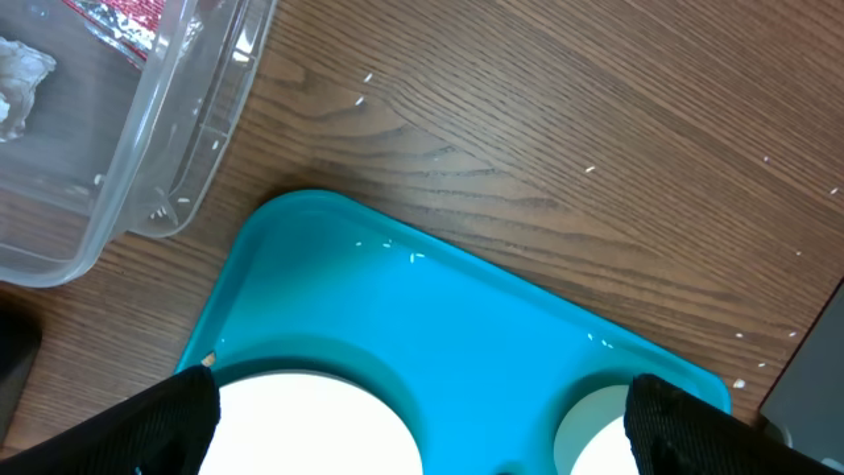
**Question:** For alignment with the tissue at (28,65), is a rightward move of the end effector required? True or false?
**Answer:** false

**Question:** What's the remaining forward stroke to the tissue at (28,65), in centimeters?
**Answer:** Still 16.4 centimeters.

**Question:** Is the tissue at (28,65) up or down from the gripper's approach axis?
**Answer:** It's up in the gripper's frame.

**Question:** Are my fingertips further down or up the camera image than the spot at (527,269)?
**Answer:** The fingertips are further down in the camera image.

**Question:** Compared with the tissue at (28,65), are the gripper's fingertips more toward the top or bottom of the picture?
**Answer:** The gripper's fingertips are closer to the bottom edge than the tissue at (28,65).

